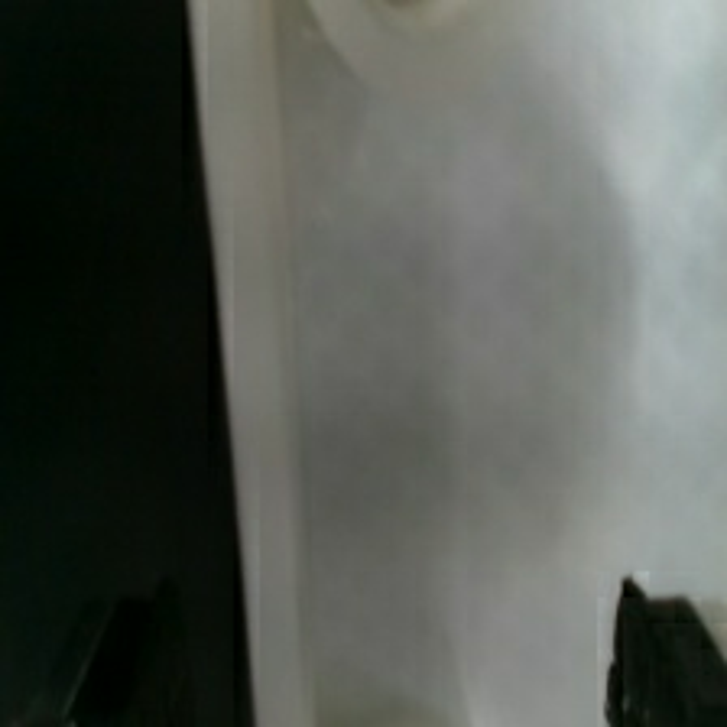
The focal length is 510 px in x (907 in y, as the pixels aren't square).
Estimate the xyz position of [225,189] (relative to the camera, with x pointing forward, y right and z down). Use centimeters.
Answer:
(8.8, -2.5, -1.6)

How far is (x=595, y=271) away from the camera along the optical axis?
9.6 centimetres

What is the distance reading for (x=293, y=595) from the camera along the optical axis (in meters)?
0.10

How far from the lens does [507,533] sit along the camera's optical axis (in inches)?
4.15

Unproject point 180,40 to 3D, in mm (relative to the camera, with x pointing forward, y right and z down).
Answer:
(83, -30, -29)

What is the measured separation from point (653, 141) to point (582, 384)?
0.03 metres

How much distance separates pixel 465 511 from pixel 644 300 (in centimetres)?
4.1

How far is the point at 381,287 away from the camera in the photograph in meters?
0.09

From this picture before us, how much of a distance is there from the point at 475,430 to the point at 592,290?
1.04 inches

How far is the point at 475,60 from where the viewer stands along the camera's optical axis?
0.09m

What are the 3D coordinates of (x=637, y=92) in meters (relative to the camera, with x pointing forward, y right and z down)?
(0.091, 0.047, -0.026)

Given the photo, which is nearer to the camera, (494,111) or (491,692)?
(494,111)

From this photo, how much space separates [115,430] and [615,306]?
94mm

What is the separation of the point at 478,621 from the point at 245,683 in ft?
0.16

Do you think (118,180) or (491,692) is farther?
(491,692)

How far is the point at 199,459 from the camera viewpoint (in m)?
0.10

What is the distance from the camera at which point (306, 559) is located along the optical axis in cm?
10.3

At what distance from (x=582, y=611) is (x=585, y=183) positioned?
0.05m

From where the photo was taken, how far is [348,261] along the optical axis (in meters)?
0.09

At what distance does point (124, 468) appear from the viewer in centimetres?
9.6
